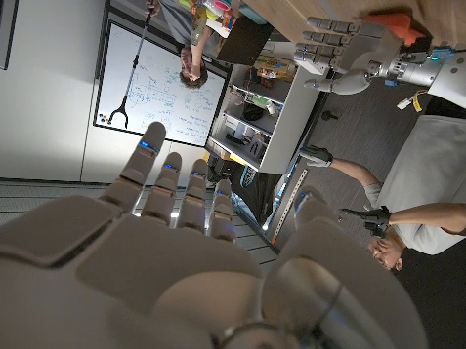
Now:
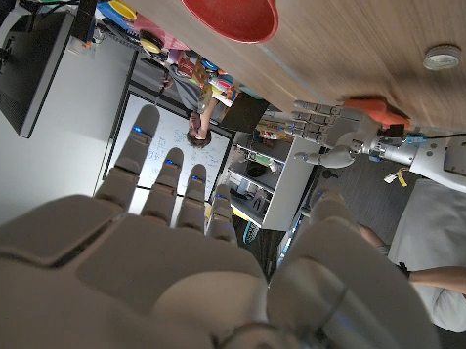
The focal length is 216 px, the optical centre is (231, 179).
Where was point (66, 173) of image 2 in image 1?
[53, 120]
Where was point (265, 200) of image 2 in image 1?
[262, 144]
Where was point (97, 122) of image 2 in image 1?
[78, 60]
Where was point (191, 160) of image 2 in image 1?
[185, 103]
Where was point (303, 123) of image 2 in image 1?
[315, 45]
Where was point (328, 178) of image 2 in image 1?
[327, 120]
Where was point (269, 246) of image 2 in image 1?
[265, 189]
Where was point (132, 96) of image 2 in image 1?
[114, 26]
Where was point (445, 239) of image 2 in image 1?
[438, 174]
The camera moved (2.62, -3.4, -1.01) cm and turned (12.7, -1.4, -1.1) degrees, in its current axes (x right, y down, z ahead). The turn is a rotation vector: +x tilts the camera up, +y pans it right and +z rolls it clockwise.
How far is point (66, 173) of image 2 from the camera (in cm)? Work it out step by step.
Match in image 1: (53, 120)
Lens distortion: small, but non-square pixels can throw off triangulation
Estimated depth ≈ 205.0 cm
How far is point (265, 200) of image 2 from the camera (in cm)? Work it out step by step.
Match in image 1: (262, 144)
Lens distortion: small
Corrected for the turn = (262, 144) rotated by (-12.7, 1.4, 1.1) degrees = (267, 193)
Shift in y = 193 - 200 = -7 px, too small to triangulate
Estimated depth ≈ 245.8 cm
